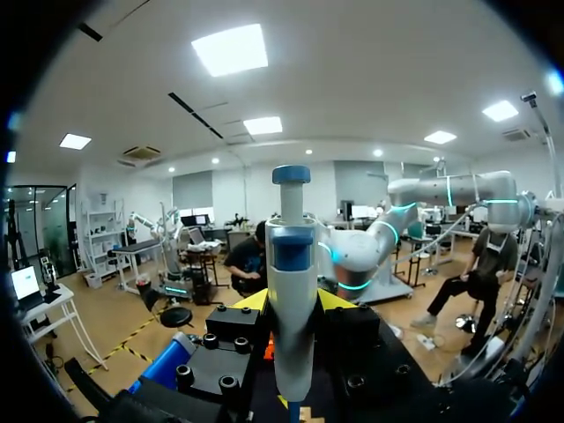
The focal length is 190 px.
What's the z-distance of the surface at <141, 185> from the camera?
399.6 cm.

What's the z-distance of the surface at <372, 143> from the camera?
363.2 cm.

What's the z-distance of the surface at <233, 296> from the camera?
246.2 cm.

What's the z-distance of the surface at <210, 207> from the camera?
539.6 cm.

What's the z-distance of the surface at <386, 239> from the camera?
48.2 cm.

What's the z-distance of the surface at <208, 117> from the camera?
227.6 cm.

